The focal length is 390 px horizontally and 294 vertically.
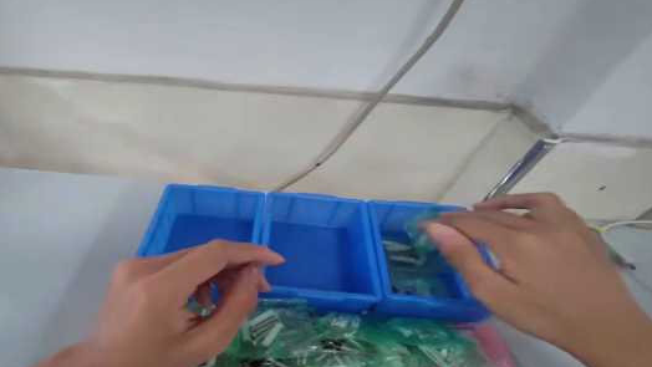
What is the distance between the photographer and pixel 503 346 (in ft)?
1.079

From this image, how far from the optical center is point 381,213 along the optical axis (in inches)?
16.73

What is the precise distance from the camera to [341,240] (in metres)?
0.418

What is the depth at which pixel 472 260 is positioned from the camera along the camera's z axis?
27.2 centimetres

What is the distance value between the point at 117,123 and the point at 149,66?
95 millimetres

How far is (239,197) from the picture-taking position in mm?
383

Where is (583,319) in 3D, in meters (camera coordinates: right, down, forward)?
(0.142, 0.104, 0.240)

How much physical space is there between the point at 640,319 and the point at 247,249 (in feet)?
0.727

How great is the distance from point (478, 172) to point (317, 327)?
36.3 cm

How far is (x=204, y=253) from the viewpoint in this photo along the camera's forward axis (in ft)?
0.606

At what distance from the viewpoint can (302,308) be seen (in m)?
0.297

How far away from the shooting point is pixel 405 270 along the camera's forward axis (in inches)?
15.01

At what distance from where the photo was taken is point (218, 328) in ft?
0.592

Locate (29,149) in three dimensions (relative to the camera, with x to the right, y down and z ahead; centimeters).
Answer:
(-38.5, -6.3, 46.5)

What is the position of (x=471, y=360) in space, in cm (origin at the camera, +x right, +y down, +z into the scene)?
(10.7, 17.4, 29.0)
